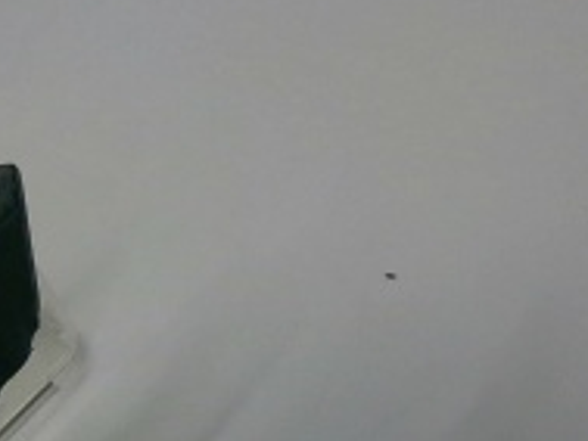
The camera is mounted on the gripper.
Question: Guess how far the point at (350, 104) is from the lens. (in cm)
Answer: Looks like 24.2 centimetres.

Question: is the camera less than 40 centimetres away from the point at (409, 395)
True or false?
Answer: true

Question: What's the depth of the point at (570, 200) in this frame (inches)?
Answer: Around 7.7 inches.

